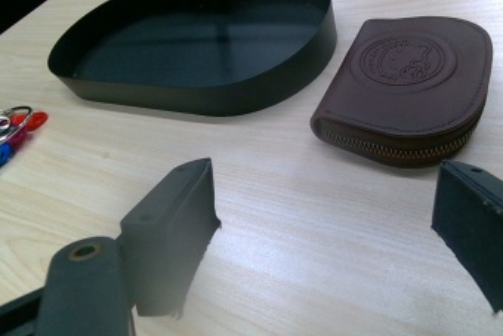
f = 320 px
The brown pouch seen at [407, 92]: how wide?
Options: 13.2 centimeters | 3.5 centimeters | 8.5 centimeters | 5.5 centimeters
8.5 centimeters
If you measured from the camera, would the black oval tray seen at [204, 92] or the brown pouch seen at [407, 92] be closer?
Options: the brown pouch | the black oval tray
the brown pouch
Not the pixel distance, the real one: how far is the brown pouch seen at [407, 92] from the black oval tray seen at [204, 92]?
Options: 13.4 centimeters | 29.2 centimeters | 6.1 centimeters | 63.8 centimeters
13.4 centimeters
